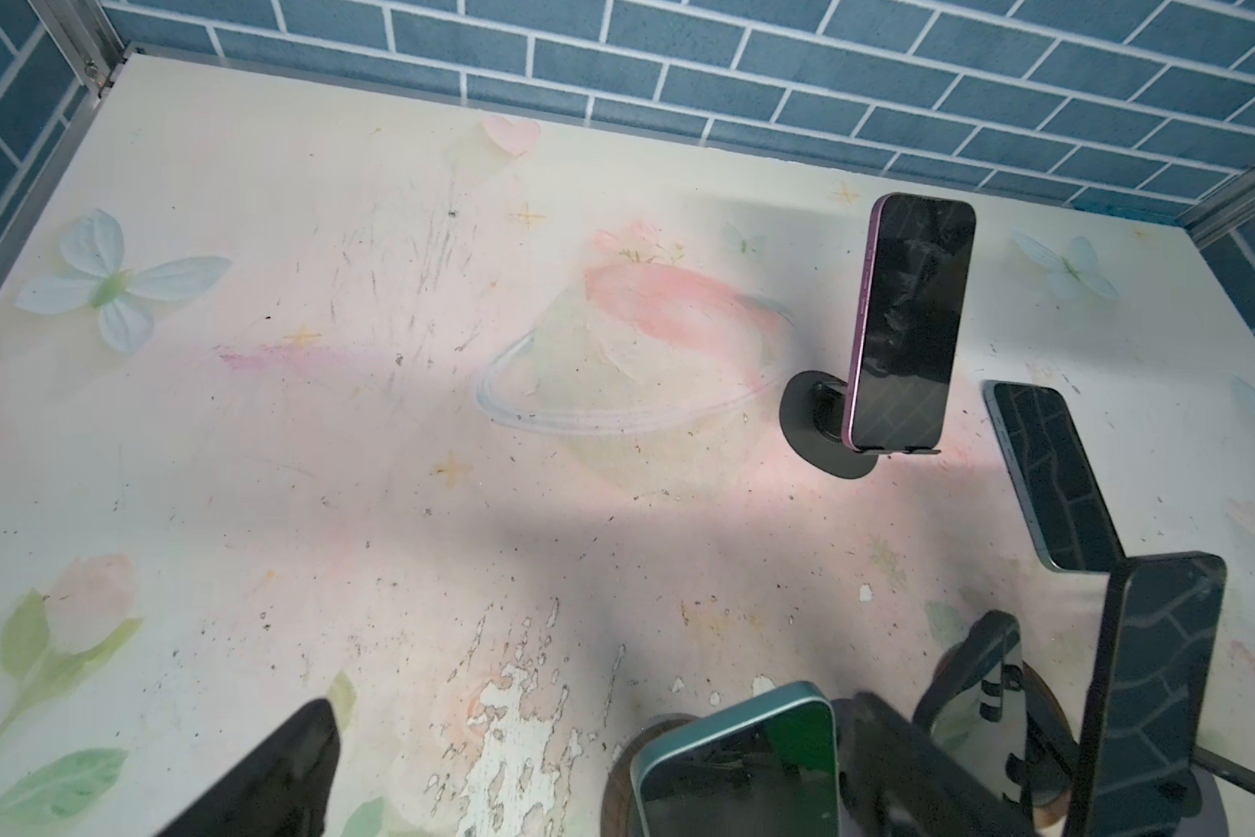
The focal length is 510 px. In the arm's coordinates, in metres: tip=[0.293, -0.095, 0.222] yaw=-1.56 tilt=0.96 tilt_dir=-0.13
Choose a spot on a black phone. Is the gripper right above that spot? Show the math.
Black phone: at (1134, 784)
Spot straight below the gripper: (502, 712)
Offset right in the picture ≈ 0.309 m
Offset up in the picture ≈ -0.031 m
Picture right, in the arm's axes = (cos(yaw), sin(yaw)) = (cos(-1.56), sin(-1.56)) = (0.011, -1.000)
Picture up, in the arm's axes = (-sin(yaw), cos(yaw)) = (1.000, 0.011)
Move = offset right × picture right + offset up × picture up = 0.309 × (0.011, -1.000) + (-0.031) × (1.000, 0.011) = (-0.028, -0.309) m
Target = tip + move = (0.293, -0.095) + (-0.028, -0.309) = (0.265, -0.404) m
Length of the move = √((-0.028)² + (-0.309)²) = 0.310 m
Lined up (within 0.02 m)? 0.310 ≥ 0.02, so no
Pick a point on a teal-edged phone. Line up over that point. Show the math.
Teal-edged phone: at (737, 774)
Spot straight below the gripper: (502, 712)
Offset right in the picture ≈ 0.070 m
Offset up in the picture ≈ -0.018 m
Picture right, in the arm's axes = (cos(yaw), sin(yaw)) = (cos(-1.56), sin(-1.56)) = (0.011, -1.000)
Picture up, in the arm's axes = (-sin(yaw), cos(yaw)) = (1.000, 0.011)
Move = offset right × picture right + offset up × picture up = 0.070 × (0.011, -1.000) + (-0.018) × (1.000, 0.011) = (-0.017, -0.070) m
Target = tip + move = (0.293, -0.095) + (-0.017, -0.070) = (0.276, -0.165) m
Length of the move = √((-0.017)² + (-0.070)²) = 0.072 m
Lined up before the move (within 0.02 m)? 0.072 ≥ 0.02, so no
